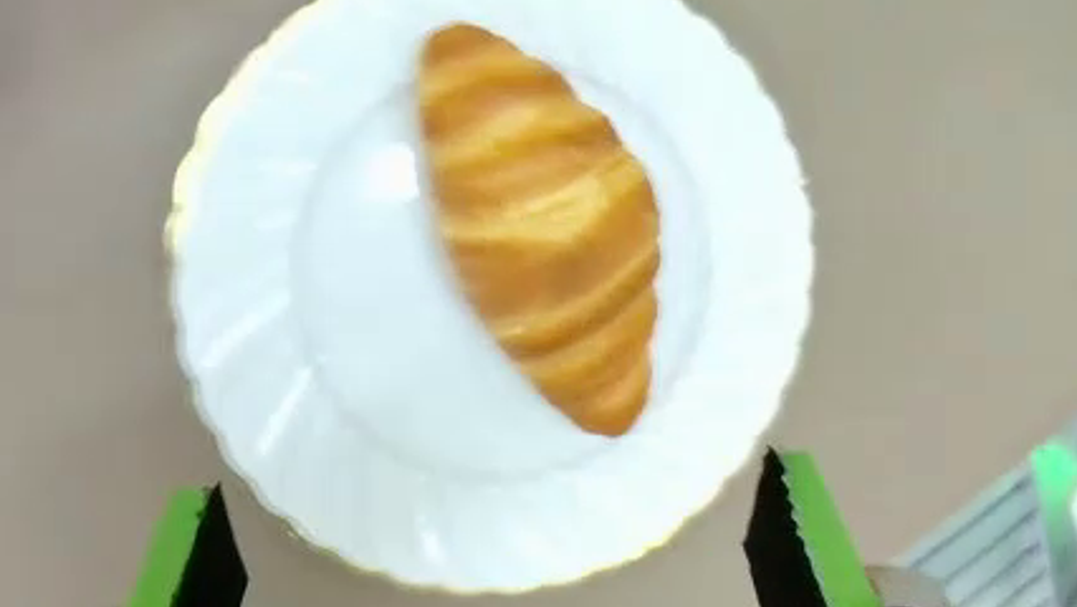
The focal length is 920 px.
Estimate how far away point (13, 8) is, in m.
0.290
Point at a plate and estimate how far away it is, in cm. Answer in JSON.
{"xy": [372, 410], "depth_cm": 30.9}
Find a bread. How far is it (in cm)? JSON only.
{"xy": [547, 201], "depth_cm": 27.2}
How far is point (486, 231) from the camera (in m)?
0.274
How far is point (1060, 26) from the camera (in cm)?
34.4
